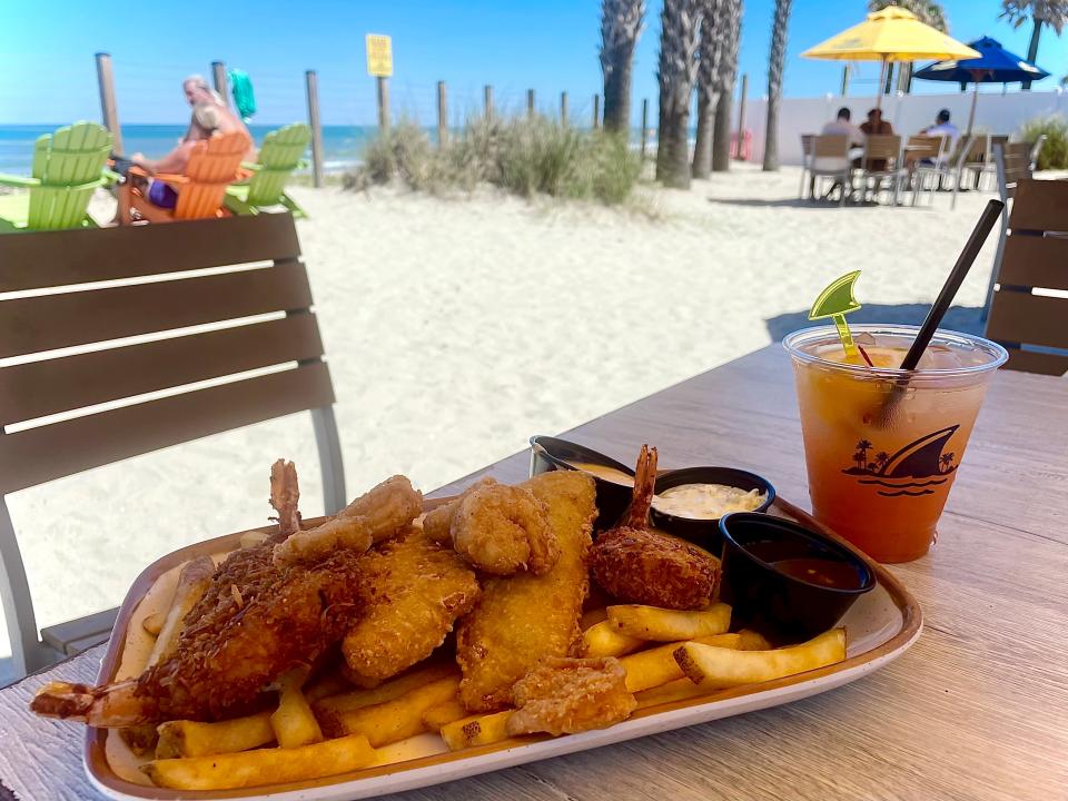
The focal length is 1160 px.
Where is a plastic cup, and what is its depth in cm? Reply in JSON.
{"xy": [888, 429], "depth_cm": 55.8}
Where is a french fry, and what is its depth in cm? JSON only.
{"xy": [261, 765], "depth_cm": 41.4}
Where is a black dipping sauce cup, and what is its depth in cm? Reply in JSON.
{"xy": [780, 589], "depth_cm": 49.2}
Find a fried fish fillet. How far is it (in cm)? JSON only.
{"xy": [530, 602], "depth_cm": 48.5}
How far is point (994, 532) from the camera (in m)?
0.63
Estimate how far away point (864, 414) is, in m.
0.56
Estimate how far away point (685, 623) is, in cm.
48.1
